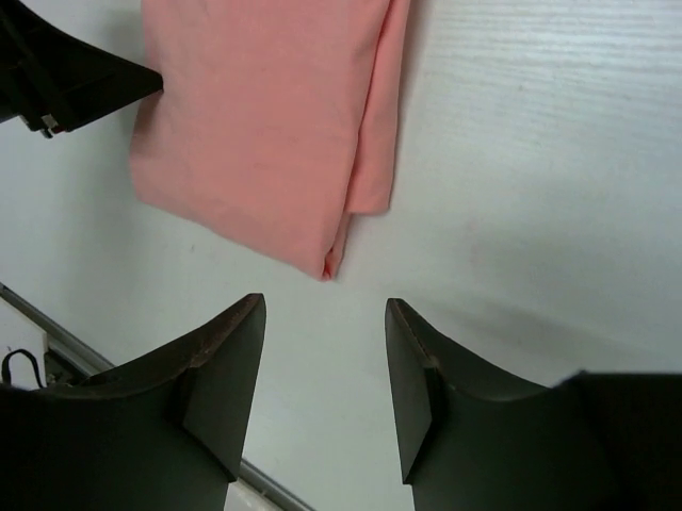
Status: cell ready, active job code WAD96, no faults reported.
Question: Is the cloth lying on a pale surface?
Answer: Yes, it is.

Question: quick q: the point at 496,275 farther from cam than the point at 204,176? Yes or no?
Answer: no

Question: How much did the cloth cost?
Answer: I can't tell the cloth's price from a photo.

Question: I want to know how far the point at 18,120 is from the camera.
Answer: The camera is 0.541 m from the point at 18,120.

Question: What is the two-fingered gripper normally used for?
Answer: It is normally used for grasping and holding objects.

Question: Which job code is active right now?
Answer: Job code WAD96.

Question: distance from camera to the metal rail at pixel 72,346?
Answer: 0.589 m from the camera.

